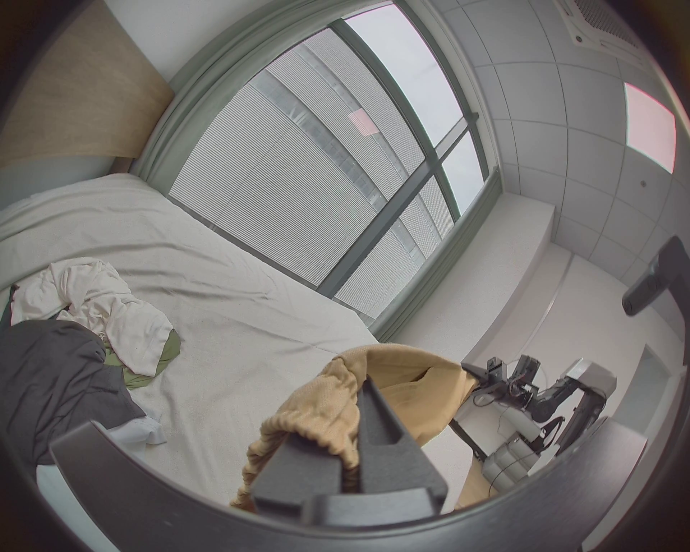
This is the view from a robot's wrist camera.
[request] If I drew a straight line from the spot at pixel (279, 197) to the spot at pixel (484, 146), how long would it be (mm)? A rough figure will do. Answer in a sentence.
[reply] The real-world distance between the spot at pixel (279, 197) and the spot at pixel (484, 146) is approximately 2453 mm.
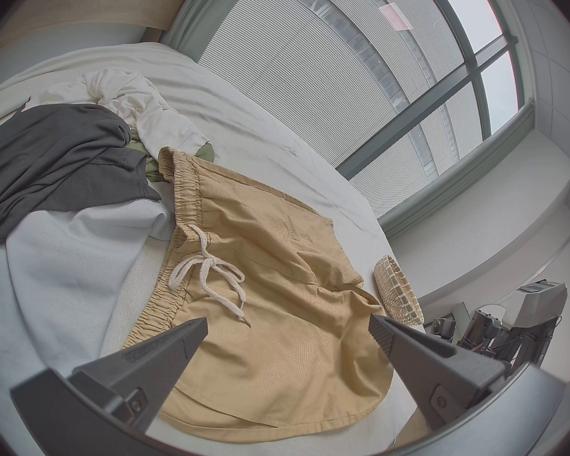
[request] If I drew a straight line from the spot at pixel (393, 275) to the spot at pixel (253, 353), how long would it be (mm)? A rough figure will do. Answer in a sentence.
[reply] The real-world distance between the spot at pixel (393, 275) and the spot at pixel (253, 353) is approximately 444 mm.
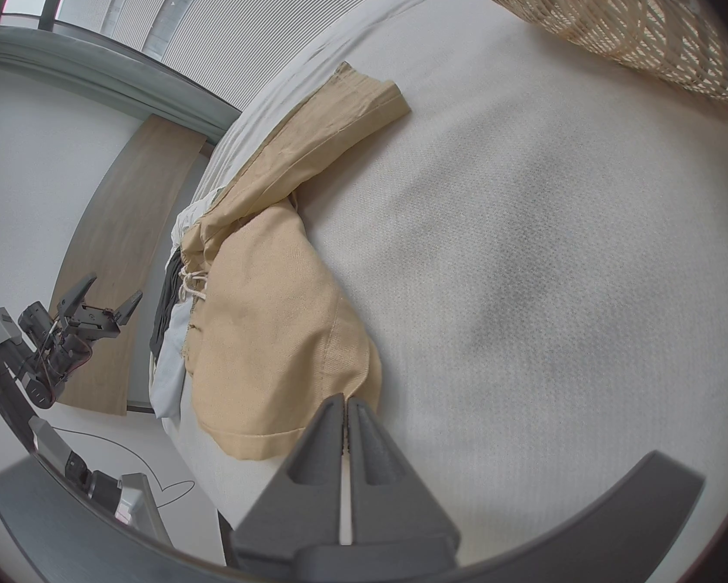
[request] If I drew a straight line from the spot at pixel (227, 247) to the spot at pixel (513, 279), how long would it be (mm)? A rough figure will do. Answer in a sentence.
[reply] The real-world distance between the spot at pixel (227, 247) and the spot at pixel (513, 279) is approximately 201 mm.
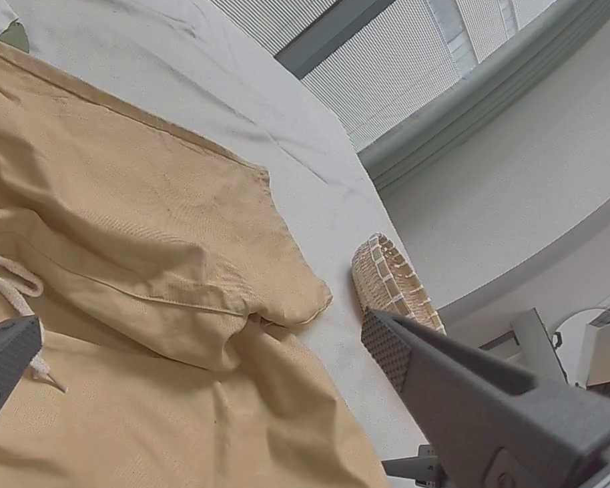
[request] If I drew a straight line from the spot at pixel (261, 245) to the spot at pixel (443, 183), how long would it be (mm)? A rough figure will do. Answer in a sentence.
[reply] The real-world distance between the spot at pixel (261, 245) and the spot at pixel (443, 183) is approximately 1818 mm.
